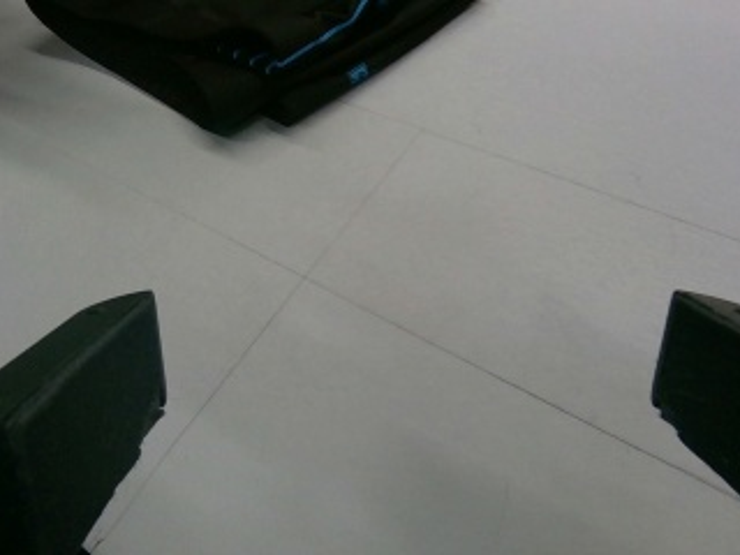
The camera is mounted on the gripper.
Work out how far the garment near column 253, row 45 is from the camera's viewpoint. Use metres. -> 0.217
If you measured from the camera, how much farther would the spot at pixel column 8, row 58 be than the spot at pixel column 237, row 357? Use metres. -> 0.108
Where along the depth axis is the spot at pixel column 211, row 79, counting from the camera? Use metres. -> 0.217
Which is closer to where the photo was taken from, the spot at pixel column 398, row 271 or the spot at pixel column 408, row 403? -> spot at pixel column 408, row 403
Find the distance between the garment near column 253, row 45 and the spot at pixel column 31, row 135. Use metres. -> 0.128
